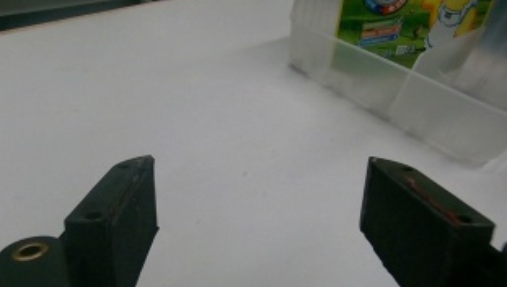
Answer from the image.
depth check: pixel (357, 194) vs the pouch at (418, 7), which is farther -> The pouch at (418, 7)
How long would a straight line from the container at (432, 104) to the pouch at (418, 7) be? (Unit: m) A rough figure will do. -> ~0.10 m
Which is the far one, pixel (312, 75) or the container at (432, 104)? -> Pixel (312, 75)
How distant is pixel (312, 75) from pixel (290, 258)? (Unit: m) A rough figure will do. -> ~0.21 m
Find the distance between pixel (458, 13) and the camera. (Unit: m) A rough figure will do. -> ~0.34 m
